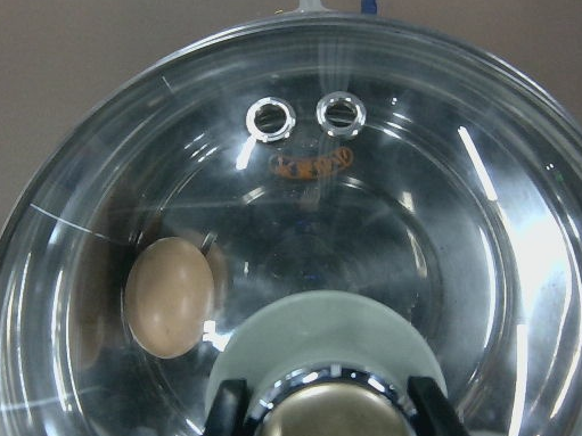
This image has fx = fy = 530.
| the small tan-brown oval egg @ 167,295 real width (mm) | 41 |
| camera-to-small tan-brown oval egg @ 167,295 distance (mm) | 249 |
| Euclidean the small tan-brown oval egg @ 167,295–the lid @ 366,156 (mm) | 116 |
